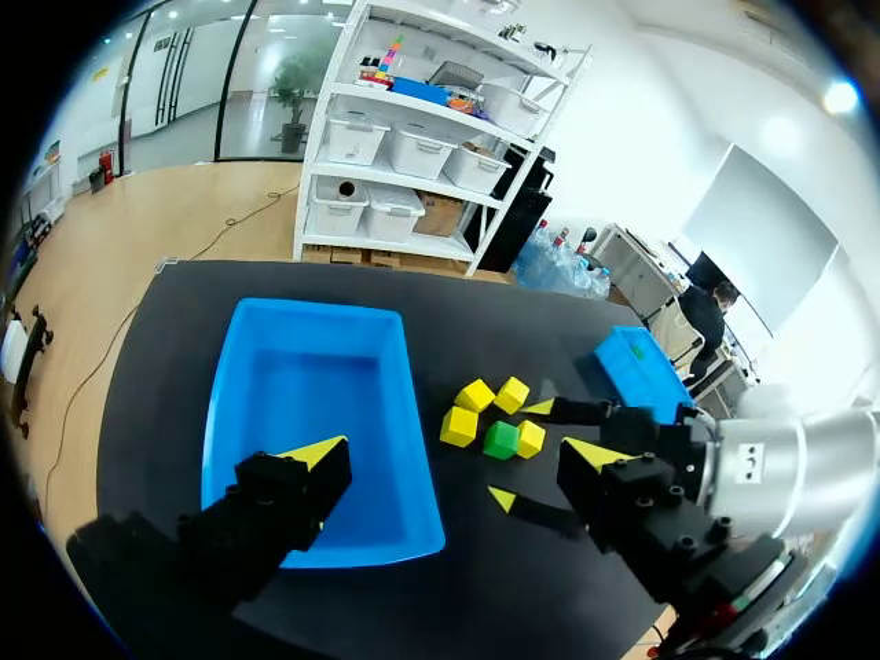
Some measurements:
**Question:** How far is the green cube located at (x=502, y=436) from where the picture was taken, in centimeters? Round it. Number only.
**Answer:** 30

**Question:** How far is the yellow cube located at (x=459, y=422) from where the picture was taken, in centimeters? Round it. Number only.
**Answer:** 29

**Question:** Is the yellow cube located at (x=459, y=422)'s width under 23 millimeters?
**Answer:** nope

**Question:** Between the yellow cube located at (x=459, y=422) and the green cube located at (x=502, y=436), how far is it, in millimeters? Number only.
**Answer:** 51

